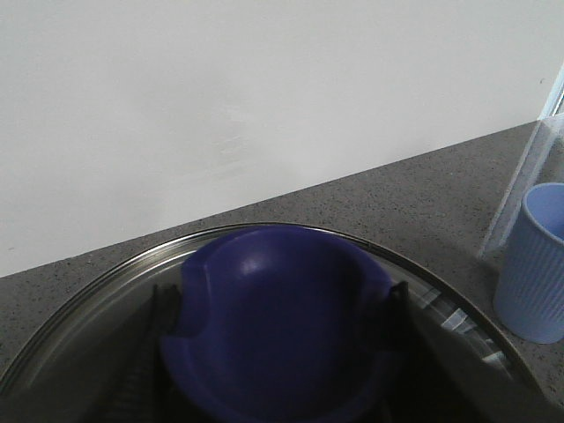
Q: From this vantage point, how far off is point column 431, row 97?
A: Roughly 48.7 cm.
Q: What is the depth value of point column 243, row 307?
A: Roughly 11.8 cm.
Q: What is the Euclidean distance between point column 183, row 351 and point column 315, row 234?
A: Roughly 5.0 cm.
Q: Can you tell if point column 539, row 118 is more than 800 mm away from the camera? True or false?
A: False.
